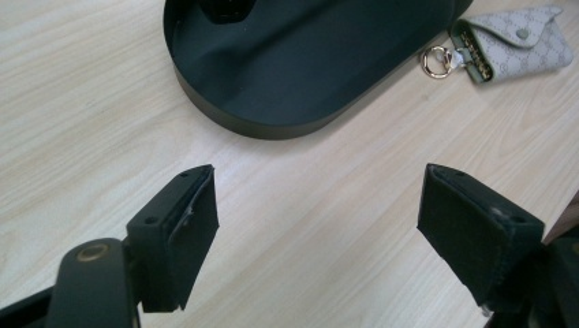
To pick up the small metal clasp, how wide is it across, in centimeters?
Probably around 2.7 centimeters.

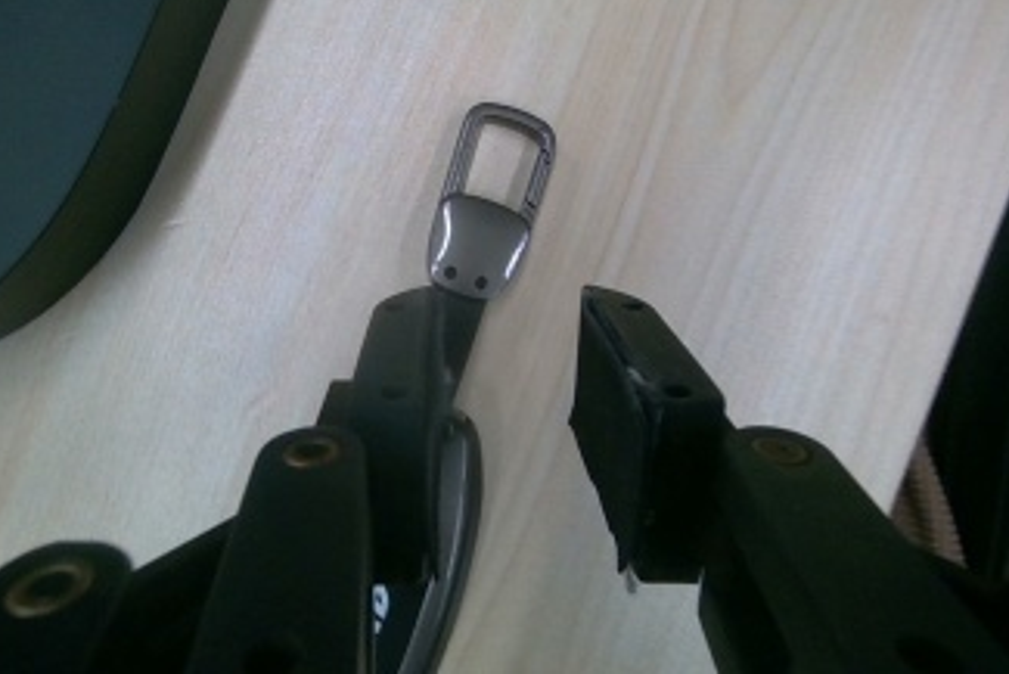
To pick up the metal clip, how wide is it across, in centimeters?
Probably around 2.1 centimeters.

